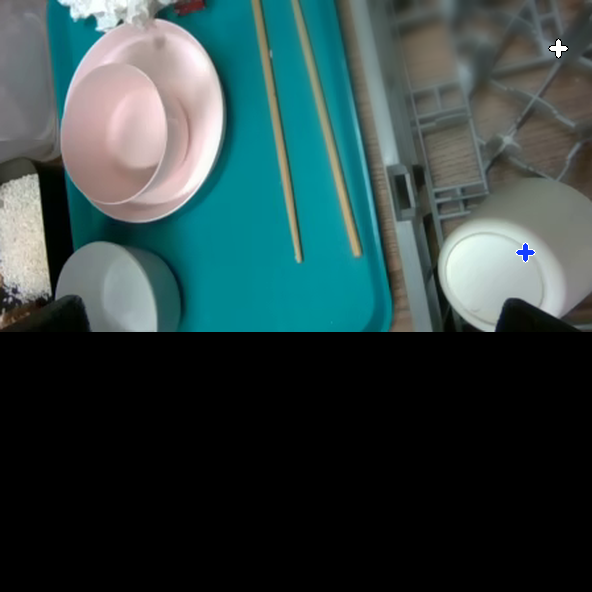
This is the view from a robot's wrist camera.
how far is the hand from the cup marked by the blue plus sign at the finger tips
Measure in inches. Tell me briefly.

The gap is 6 inches.

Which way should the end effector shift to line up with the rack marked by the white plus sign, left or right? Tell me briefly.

Right.

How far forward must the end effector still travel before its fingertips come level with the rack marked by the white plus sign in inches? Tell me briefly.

8 inches ahead.

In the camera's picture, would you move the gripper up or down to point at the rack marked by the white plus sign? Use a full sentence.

Go up to aim at the rack marked by the white plus sign.

